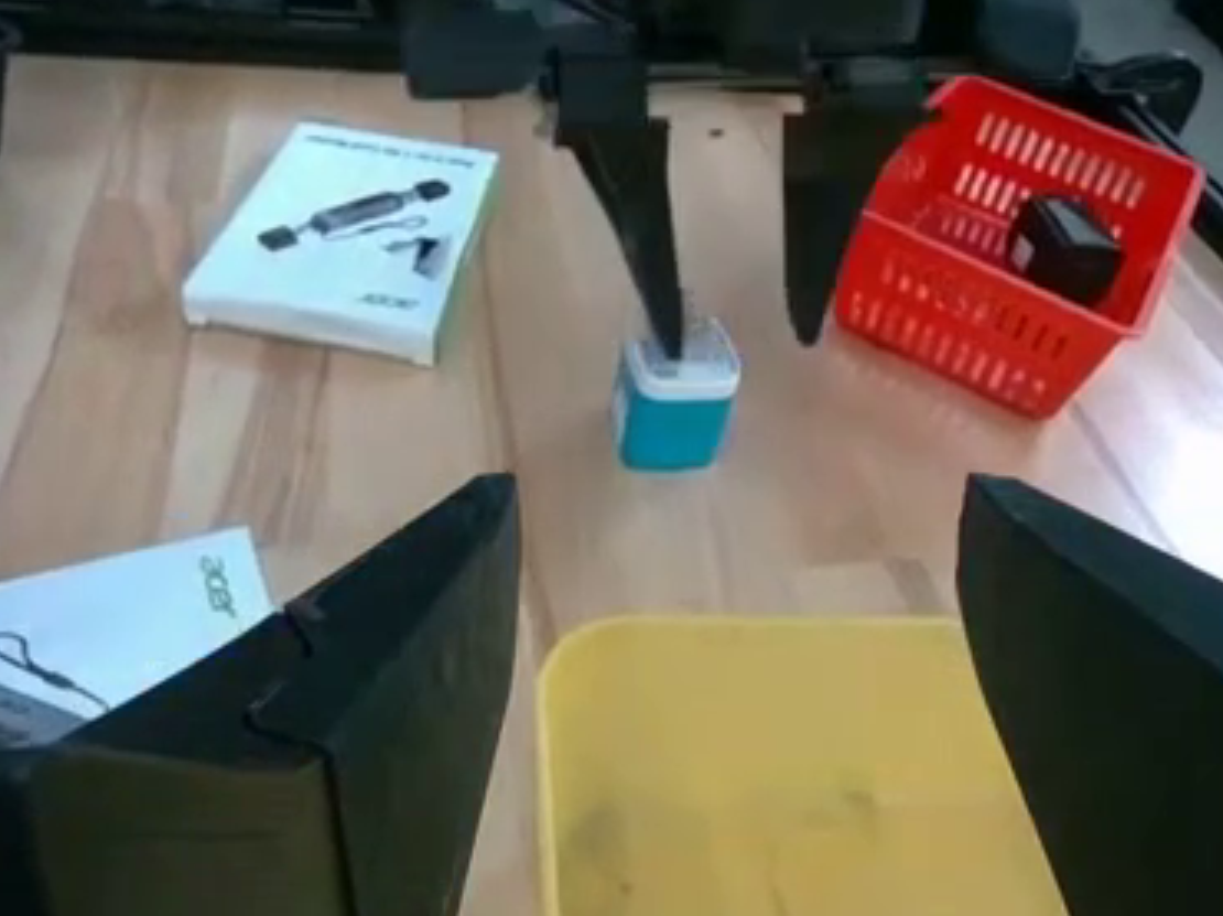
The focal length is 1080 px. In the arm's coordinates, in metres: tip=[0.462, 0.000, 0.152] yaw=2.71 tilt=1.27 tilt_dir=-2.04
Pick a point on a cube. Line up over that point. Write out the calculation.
Cube: at (675, 398)
Going straight down, the gripper lands: below the picture
Offset right in the picture: about 0.011 m
Offset up in the picture: about 0.168 m
Picture right, in the arm's axes = (cos(yaw), sin(yaw)) = (cos(2.71), sin(2.71)) = (-0.908, 0.418)
Picture up, in the arm's axes = (-sin(yaw), cos(yaw)) = (-0.418, -0.908)
Move = offset right * picture right + offset up * picture up = 0.011 * (-0.908, 0.418) + 0.168 * (-0.418, -0.908) = (-0.080, -0.148) m
Target = tip + move = (0.462, 0.000) + (-0.080, -0.148) = (0.382, -0.148) m
Distance to move = sqrt((-0.080)^2 + (-0.148)^2) = 0.168 m
Lined up to begin with (within 0.02 m)? 0.168 >= 0.02, so no
